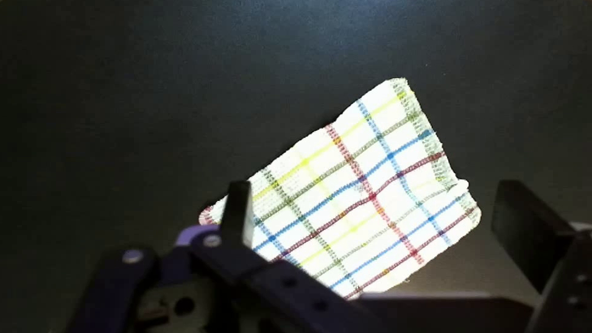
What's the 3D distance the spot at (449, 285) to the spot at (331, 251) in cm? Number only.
19.5

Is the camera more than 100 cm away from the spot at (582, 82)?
no

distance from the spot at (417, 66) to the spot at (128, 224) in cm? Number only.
36.7

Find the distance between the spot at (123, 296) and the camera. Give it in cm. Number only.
9.4

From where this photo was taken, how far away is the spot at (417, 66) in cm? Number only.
49.5

